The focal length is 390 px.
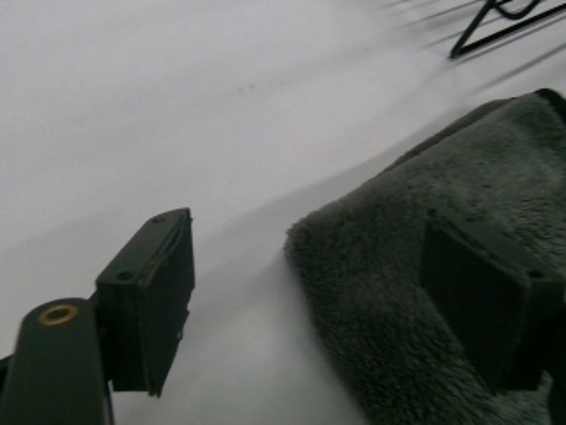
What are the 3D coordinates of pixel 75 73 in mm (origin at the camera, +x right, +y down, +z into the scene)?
(-91, -61, 163)

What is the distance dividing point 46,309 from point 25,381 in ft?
0.056

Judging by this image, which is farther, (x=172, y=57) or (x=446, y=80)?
(x=446, y=80)

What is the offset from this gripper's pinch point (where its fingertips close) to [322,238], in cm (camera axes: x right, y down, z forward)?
(1.0, 0.2, 2.8)

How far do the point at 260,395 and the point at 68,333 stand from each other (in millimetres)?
80

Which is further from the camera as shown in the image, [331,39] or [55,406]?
[331,39]

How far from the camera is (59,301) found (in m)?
0.067

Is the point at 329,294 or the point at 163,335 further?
the point at 329,294

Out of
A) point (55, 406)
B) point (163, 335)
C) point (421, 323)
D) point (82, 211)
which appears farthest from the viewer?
point (82, 211)

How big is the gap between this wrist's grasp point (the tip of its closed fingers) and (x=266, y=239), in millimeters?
36

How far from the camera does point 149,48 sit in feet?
0.584

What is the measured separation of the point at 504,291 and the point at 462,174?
91mm

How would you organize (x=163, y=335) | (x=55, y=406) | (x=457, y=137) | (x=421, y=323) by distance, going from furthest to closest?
(x=457, y=137), (x=421, y=323), (x=163, y=335), (x=55, y=406)

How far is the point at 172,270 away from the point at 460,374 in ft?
0.260

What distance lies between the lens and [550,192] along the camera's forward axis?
0.522 ft

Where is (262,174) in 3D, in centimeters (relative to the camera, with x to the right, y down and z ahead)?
(-0.9, -1.6, 16.1)

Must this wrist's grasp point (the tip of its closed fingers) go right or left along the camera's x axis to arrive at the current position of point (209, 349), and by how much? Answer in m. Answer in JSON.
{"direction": "left", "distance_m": 0.029}

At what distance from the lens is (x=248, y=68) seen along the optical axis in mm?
186

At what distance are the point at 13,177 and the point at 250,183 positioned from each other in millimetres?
89

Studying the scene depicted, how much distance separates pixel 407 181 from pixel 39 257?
13.4cm

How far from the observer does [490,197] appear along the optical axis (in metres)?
0.151

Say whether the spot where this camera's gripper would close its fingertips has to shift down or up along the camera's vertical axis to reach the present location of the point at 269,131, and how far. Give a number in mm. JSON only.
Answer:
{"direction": "up", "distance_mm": 43}

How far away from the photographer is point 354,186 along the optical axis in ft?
0.551

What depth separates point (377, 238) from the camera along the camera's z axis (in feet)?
0.454

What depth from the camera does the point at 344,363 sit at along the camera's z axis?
130 millimetres

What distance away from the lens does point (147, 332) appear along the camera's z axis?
6.8 centimetres

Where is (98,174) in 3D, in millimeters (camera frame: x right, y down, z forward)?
(-71, -15, 145)
